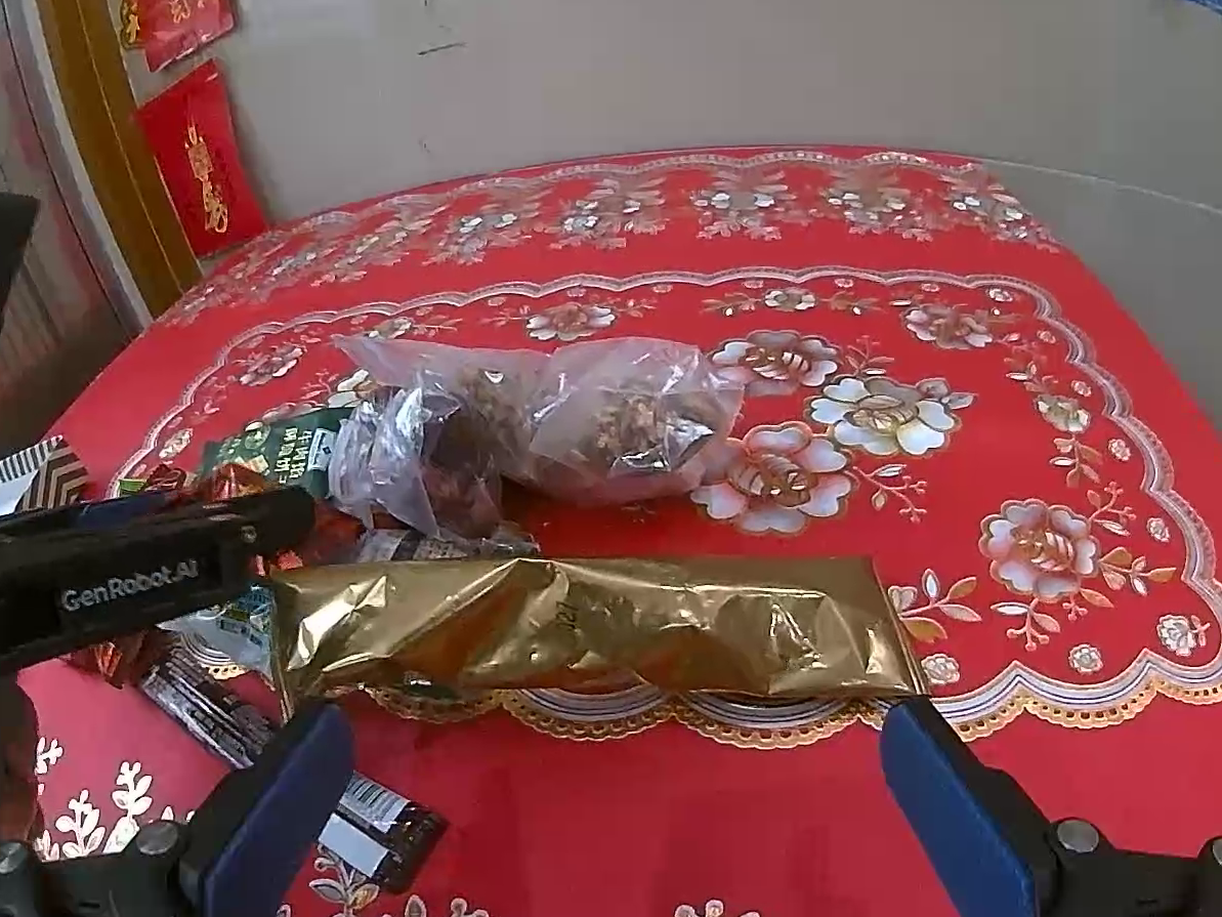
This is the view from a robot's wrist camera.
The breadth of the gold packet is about 0.033 m.
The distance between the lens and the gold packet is 0.156 m.
